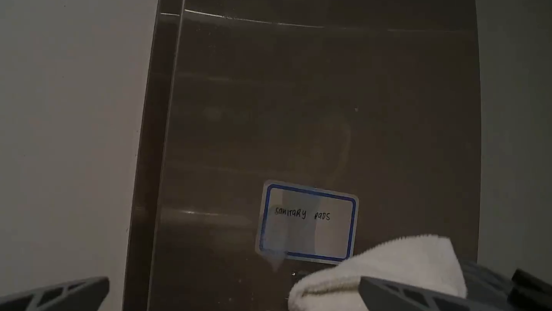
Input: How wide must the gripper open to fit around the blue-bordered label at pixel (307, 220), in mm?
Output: 58mm.
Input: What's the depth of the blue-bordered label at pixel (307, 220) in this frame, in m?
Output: 0.299m.
